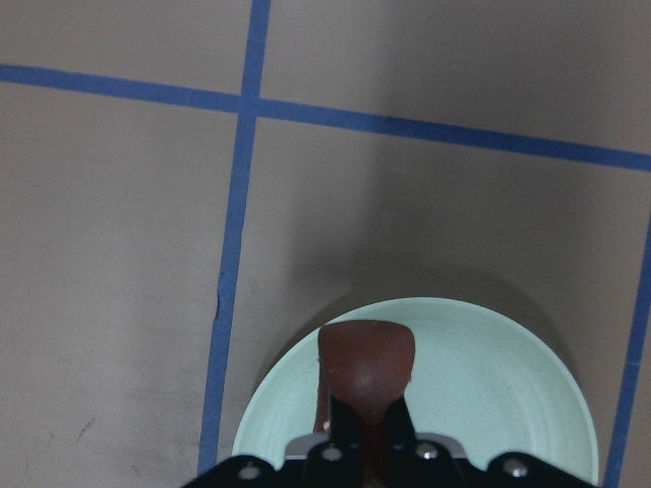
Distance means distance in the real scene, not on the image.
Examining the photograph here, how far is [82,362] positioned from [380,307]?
167 millimetres

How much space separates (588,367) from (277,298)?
188 mm

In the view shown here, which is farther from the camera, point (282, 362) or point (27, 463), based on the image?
point (27, 463)

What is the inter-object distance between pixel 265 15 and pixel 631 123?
21.4cm

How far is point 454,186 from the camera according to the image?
265mm

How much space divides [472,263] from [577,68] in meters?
0.124

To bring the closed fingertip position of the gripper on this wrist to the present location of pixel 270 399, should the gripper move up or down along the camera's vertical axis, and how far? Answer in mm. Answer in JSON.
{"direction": "down", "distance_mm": 24}

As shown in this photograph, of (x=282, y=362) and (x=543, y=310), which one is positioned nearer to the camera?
(x=282, y=362)

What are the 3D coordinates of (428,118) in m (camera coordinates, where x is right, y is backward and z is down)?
(0.055, -0.261, -0.069)

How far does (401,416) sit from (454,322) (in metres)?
0.131

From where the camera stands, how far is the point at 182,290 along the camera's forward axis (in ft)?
0.853

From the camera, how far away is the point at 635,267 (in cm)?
27.4

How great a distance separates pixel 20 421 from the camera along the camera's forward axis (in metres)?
0.260

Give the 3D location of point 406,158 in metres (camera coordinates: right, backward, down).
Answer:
(0.043, -0.262, -0.047)

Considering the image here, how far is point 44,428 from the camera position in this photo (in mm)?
261

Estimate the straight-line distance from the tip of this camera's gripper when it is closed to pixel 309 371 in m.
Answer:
0.102

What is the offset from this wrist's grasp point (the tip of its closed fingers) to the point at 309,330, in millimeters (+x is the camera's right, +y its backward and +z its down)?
(-23, -105, -9)

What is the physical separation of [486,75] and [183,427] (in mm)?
260

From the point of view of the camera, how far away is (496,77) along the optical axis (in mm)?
261

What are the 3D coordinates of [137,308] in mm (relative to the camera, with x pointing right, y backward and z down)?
(-106, -259, 36)

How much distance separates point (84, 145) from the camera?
0.825 feet

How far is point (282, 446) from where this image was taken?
0.868 ft

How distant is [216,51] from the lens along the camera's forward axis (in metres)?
0.252

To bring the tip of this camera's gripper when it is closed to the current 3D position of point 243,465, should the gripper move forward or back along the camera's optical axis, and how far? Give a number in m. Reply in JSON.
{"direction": "back", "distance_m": 0.055}
